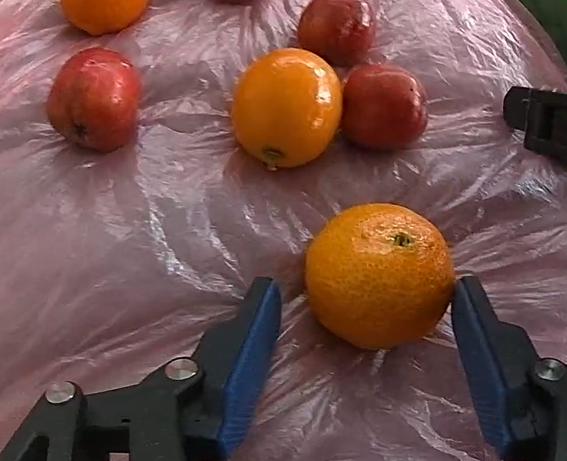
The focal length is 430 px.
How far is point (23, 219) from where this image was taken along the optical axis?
11.7 cm

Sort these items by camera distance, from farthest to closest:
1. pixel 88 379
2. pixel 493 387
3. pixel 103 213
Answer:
pixel 103 213
pixel 88 379
pixel 493 387

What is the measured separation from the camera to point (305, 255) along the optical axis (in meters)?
0.126

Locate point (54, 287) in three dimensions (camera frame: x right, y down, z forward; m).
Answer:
(-0.066, 0.018, 0.109)

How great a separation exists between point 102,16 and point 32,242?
10.4 cm

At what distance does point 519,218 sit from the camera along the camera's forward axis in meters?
0.133

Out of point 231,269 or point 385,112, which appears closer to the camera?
point 231,269

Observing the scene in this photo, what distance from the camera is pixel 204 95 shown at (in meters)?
0.151

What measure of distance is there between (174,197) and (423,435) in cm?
9.8

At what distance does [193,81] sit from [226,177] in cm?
4.7

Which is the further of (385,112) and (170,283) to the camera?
(385,112)

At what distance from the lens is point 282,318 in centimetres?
11.7

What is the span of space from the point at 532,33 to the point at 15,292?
0.858ft

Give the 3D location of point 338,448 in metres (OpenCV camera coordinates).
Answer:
(0.012, 0.057, 0.099)

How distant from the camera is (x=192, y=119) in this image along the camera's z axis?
0.480 feet

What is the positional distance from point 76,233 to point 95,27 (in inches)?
3.92

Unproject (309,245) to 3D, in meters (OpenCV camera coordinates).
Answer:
(0.008, 0.005, 0.128)

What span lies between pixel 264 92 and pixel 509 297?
10.3cm

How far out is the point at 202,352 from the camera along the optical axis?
91 mm

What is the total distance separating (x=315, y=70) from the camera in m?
0.133

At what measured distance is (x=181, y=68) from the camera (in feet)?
0.515

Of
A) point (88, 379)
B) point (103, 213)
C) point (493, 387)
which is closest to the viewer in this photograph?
point (493, 387)
